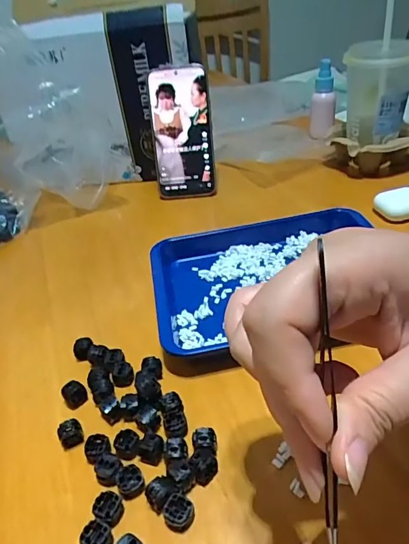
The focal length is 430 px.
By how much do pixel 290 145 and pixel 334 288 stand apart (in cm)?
58.7

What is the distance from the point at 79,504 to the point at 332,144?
19.80 inches

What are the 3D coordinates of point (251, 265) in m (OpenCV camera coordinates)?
(0.046, -0.006, 0.420)

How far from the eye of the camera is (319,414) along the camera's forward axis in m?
0.14

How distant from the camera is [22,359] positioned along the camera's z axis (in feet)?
1.19

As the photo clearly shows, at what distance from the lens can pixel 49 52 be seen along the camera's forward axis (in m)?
0.52

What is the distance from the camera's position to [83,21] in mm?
509

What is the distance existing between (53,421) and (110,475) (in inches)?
2.76

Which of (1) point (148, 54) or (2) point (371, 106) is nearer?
(1) point (148, 54)

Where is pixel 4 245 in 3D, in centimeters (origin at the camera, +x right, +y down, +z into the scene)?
(-24.0, -3.2, 51.3)

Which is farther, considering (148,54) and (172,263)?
(148,54)

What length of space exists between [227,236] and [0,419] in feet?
0.85

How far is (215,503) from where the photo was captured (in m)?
0.25

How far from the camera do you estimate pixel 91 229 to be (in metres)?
0.52

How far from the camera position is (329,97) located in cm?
64.9

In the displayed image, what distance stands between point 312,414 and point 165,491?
0.477 feet

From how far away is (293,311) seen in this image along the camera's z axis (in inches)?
5.31

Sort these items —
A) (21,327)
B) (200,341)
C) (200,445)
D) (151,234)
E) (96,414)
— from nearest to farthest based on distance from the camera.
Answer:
(200,445) → (96,414) → (200,341) → (21,327) → (151,234)

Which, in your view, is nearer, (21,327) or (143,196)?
(21,327)

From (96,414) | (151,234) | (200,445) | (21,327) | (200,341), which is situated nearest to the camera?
(200,445)

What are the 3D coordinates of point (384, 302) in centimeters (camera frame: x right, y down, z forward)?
(6.1, 1.0, 14.6)

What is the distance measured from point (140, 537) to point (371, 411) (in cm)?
16.4

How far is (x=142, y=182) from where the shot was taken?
1.967 feet
